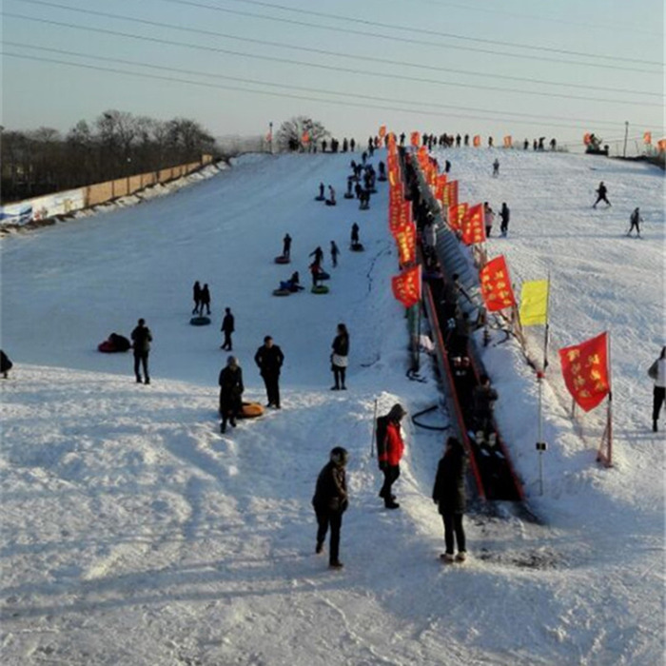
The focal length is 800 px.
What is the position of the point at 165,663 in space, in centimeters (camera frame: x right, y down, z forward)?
(-144, 283, 689)

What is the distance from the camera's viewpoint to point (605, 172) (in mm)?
53625

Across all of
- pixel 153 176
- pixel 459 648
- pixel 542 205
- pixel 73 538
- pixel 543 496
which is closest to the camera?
pixel 459 648

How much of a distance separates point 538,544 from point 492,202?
32.5 m

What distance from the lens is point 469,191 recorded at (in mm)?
44469

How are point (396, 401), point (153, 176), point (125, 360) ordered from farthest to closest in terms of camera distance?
1. point (153, 176)
2. point (125, 360)
3. point (396, 401)

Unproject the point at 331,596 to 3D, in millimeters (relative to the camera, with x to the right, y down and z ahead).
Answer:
(-14, 2648, 8086)

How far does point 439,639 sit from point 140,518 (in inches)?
167

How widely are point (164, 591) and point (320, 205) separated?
40.2 meters

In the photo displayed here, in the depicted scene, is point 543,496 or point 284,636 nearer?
point 284,636

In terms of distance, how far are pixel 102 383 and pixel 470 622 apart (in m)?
10.7

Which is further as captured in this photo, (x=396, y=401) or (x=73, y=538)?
(x=396, y=401)

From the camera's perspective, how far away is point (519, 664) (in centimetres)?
698

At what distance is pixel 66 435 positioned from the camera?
12.6 metres

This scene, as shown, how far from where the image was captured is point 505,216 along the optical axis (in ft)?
102

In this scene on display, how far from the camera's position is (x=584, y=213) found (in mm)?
38062

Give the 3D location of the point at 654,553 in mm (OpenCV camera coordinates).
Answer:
(3738, 2564, 9352)

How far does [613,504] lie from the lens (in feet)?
36.9

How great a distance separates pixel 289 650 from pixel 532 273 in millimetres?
19278

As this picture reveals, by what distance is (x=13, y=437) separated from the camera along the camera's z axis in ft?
41.1

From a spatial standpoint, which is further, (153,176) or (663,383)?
(153,176)

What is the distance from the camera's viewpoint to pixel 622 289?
2317 centimetres

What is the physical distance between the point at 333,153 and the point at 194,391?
55822mm
